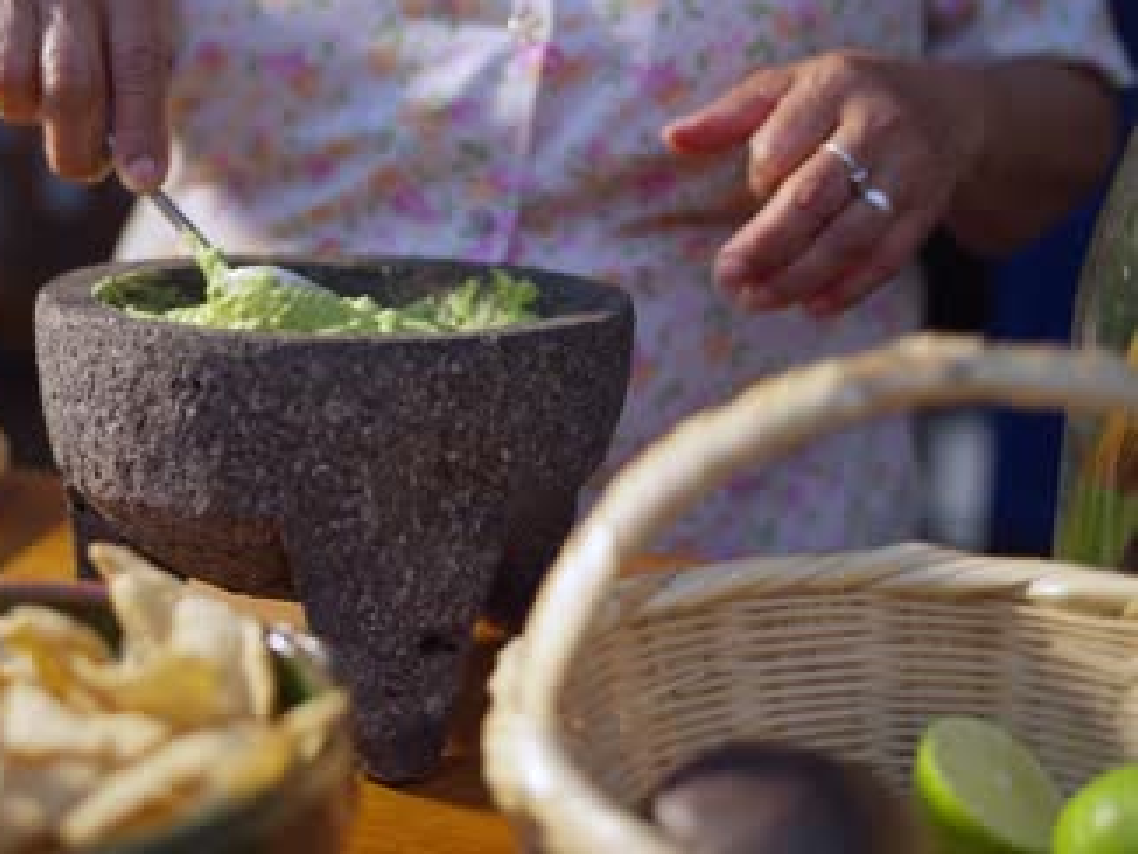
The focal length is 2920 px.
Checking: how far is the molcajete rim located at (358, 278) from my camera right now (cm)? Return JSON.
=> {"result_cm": 117.3}
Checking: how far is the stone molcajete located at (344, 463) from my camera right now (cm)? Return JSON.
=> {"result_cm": 98.8}
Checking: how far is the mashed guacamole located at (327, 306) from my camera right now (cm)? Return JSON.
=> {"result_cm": 106.9}
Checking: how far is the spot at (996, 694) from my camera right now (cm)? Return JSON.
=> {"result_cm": 96.0}
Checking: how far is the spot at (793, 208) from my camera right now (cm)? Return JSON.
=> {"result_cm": 123.5}
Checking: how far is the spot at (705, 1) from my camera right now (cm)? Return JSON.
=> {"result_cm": 137.5}
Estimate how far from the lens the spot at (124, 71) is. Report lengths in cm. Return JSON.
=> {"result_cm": 118.8}
